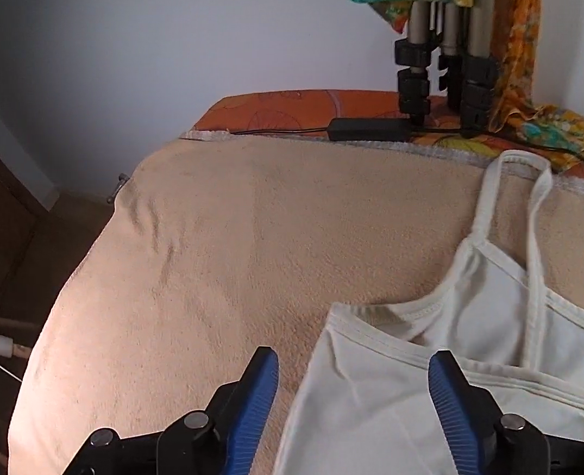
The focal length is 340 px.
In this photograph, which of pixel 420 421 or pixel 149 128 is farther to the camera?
pixel 149 128

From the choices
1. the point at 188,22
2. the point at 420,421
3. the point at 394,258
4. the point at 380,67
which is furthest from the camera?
the point at 188,22

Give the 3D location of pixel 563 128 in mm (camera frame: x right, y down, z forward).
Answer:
(220, -101, 201)

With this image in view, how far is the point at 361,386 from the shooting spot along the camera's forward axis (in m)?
0.148

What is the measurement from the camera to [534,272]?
150mm

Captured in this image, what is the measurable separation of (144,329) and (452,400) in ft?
0.669

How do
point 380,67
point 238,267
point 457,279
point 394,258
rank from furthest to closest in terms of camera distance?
1. point 380,67
2. point 238,267
3. point 394,258
4. point 457,279

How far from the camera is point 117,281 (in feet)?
0.834

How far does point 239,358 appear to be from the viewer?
179 millimetres

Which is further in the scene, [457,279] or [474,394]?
[457,279]

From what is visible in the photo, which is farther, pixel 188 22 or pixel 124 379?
pixel 188 22

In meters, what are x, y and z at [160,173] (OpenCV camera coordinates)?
(-0.138, -0.068, 0.325)

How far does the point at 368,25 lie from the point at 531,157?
183mm

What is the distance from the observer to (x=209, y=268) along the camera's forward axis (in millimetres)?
226

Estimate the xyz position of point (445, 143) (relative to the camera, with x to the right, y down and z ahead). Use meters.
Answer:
(0.117, -0.077, 0.235)

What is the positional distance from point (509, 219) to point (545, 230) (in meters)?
0.025

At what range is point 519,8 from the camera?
144 mm

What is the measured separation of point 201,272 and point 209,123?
21.9cm

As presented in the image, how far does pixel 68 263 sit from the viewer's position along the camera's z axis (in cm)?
100.4

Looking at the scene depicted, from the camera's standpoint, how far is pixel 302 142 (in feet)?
0.910

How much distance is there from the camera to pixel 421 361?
0.144 meters

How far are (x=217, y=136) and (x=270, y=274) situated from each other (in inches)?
7.51

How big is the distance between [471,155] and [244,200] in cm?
17.5
